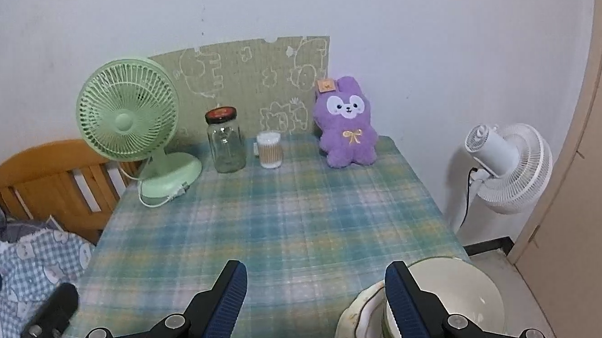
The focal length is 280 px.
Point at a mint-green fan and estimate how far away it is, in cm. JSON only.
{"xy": [127, 110], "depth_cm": 39.2}
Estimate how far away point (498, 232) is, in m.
1.240
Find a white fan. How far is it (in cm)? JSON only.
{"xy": [514, 157], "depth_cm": 64.4}
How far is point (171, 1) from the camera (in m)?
0.473
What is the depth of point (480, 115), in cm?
78.0
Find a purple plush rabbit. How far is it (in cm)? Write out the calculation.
Position in the image: (348, 139)
Edge pixels: (335, 90), (354, 161)
Apparent size = sqrt((354 - 335)^2 + (161 - 90)^2) = 73 px
Actual size: about 17.6 cm
Distance = focal length * actual size / apparent size = 280 * 17.6 / 73 = 67.5 cm
